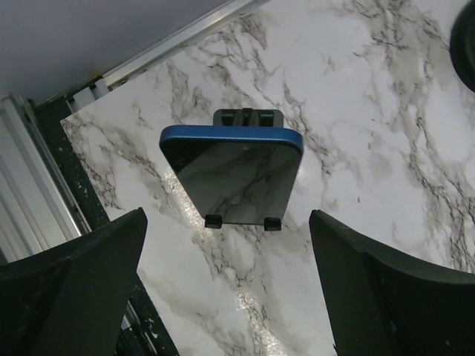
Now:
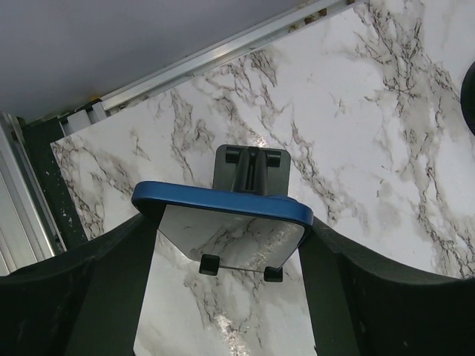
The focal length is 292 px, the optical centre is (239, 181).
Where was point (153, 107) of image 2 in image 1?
[151, 78]
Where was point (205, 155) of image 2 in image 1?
[203, 120]
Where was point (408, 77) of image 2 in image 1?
[396, 29]
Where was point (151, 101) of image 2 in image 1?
[149, 73]
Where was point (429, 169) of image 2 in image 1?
[418, 119]
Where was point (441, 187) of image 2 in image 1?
[430, 135]
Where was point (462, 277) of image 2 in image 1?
[452, 220]
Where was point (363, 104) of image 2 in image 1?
[352, 60]
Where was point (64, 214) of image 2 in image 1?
[79, 186]
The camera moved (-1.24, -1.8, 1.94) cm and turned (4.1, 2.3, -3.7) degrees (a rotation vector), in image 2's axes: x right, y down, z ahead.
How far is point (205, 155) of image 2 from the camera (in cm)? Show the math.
Match in image 1: (203, 120)
Lens distortion: small
With the camera's turn undone = (203, 120) rotated by (-4.1, -2.3, 3.7) degrees = (195, 139)
Disparity in y = 139 - 155 = -16 px
Pixels from centre = 139 - 181 = -42 px
Depth = (focal length × move down - pixels from centre × move ahead) / disparity = (292 × (-1.8) - (-42) × 1.94) / (-16) = (-525.6 - (-81.48)) / (-16) = -444.12 / (-16) = 27.8 cm
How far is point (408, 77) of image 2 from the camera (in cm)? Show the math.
Match in image 1: (396, 29)
Lens distortion: small
With the camera's turn undone = (396, 29) rotated by (-4.1, -2.3, 3.7) degrees = (385, 67)
Disparity in x = 385 - 408 = -23 px
Pixels from centre = 385 - 239 = 146 px
Depth = (focal length × move right - pixels from centre × move ahead) / disparity = (292 × (-1.24) - 146 × 1.94) / (-23) = (-362.08 - 283.24) / (-23) = -645.32 / (-23) = 28.1 cm
